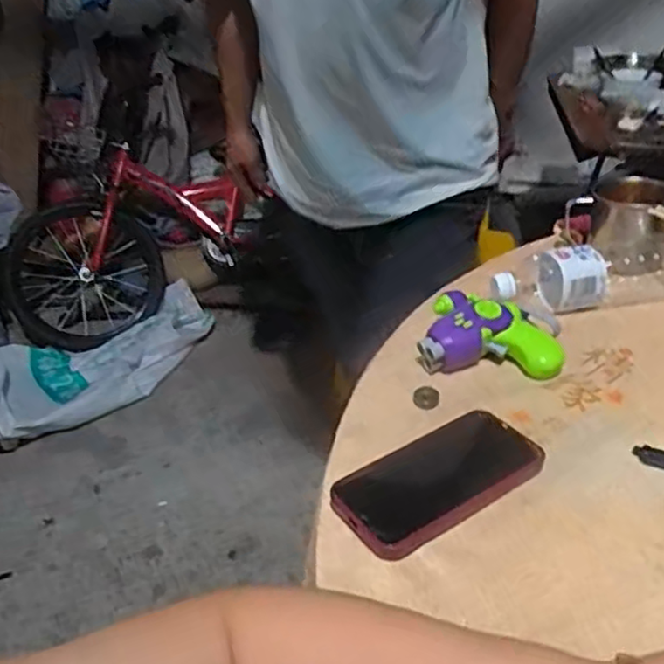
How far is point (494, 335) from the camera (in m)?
0.611
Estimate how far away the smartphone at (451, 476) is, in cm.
50.1
